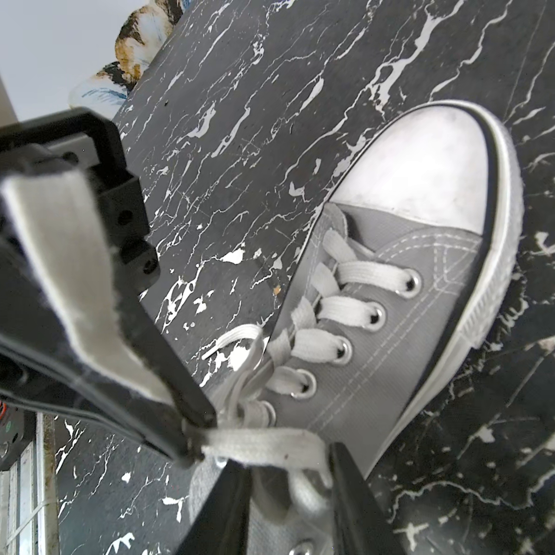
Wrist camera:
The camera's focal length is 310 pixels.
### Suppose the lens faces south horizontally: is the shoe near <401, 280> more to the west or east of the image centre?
West

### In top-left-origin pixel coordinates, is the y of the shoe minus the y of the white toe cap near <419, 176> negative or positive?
Positive

